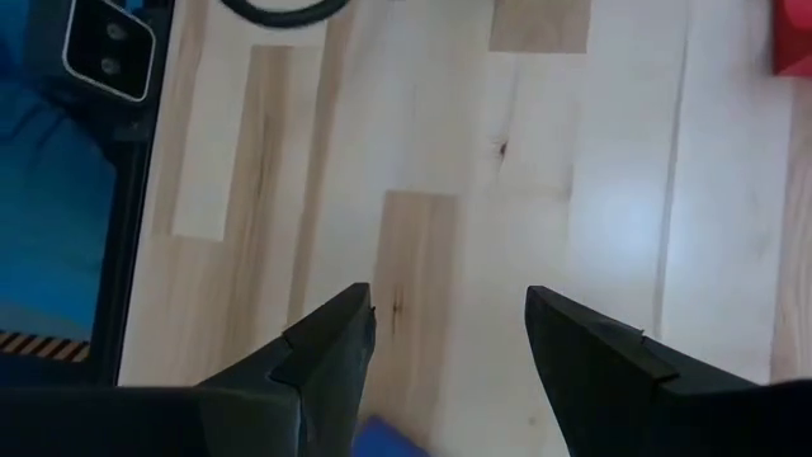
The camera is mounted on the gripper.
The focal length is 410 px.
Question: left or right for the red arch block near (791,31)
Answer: right

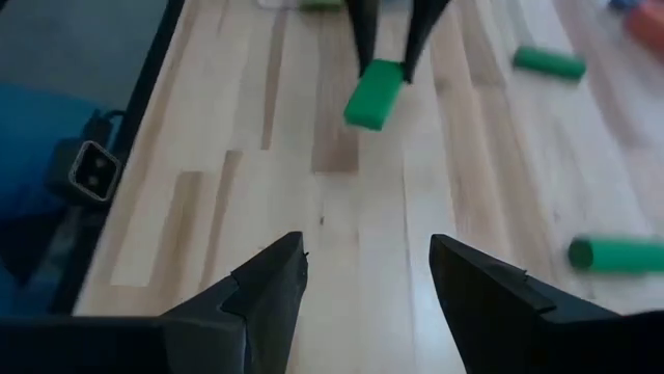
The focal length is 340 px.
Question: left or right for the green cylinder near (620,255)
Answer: right

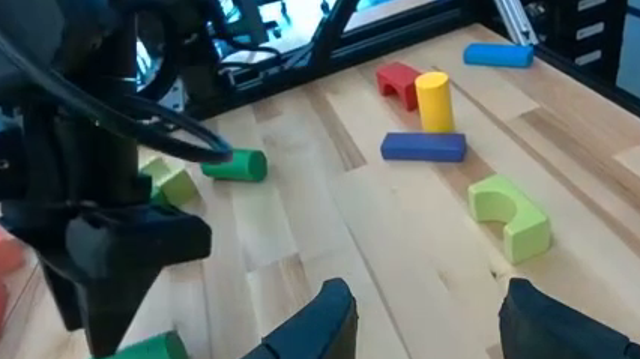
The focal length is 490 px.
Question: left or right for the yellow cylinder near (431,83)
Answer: right

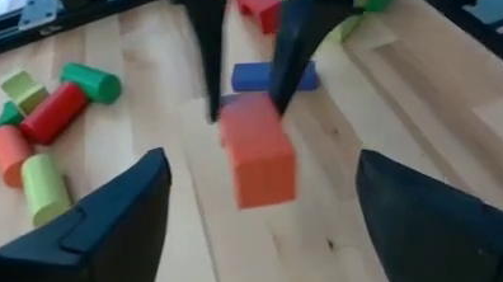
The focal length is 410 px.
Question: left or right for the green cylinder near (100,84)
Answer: left

